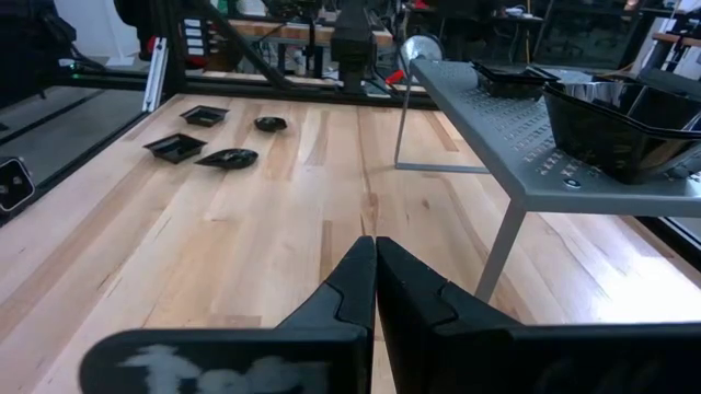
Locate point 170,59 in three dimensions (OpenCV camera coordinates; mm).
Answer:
(-345, -269, 689)

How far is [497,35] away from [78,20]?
3.772 meters

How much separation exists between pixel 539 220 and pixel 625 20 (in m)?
4.305

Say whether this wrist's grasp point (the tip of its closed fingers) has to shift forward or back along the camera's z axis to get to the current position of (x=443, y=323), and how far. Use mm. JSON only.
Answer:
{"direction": "back", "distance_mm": 49}

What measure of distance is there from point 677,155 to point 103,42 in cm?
377.7

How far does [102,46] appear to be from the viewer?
296.9 centimetres

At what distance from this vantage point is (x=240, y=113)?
2.180ft

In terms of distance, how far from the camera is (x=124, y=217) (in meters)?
0.379

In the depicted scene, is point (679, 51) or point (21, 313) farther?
point (679, 51)

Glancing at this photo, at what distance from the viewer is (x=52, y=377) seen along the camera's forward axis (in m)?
0.231

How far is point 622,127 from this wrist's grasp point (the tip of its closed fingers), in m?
0.159

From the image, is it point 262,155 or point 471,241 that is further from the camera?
point 262,155

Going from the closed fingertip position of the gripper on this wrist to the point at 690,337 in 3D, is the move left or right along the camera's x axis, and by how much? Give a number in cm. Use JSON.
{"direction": "right", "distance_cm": 2.4}

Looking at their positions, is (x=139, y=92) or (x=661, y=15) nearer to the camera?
(x=139, y=92)

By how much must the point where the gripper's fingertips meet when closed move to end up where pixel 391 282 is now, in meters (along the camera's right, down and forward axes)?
(0.000, 0.002, -0.025)

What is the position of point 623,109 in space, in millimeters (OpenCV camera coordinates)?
(189, -59, 238)

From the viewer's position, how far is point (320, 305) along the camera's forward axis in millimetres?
65

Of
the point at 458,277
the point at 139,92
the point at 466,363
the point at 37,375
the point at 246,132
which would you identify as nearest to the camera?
the point at 466,363

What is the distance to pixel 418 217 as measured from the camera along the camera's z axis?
0.422 meters

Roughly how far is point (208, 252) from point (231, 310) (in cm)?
7.9

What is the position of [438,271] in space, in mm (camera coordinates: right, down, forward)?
(90, 74, 345)

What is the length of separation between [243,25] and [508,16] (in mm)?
2943

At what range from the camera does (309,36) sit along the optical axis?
1579mm

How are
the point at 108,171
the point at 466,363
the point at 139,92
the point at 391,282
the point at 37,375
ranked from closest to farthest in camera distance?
1. the point at 466,363
2. the point at 391,282
3. the point at 37,375
4. the point at 108,171
5. the point at 139,92

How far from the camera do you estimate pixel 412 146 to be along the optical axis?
59.7 centimetres

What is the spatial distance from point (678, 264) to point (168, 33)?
2.789 ft

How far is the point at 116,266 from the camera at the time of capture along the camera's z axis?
0.317 metres
